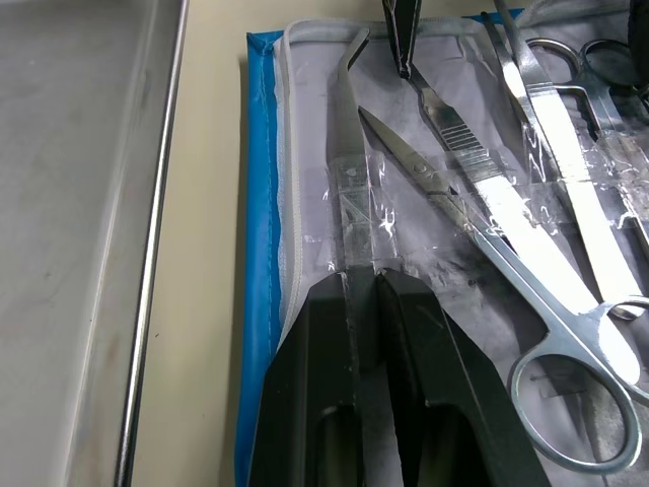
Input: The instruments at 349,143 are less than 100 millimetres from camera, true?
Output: Nope.
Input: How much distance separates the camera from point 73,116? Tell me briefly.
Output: About 159 millimetres from the camera.
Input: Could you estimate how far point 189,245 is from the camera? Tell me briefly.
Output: 123 millimetres.
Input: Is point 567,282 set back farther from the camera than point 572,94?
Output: Nope.
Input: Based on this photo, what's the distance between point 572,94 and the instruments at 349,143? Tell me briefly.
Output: Approximately 77 millimetres.
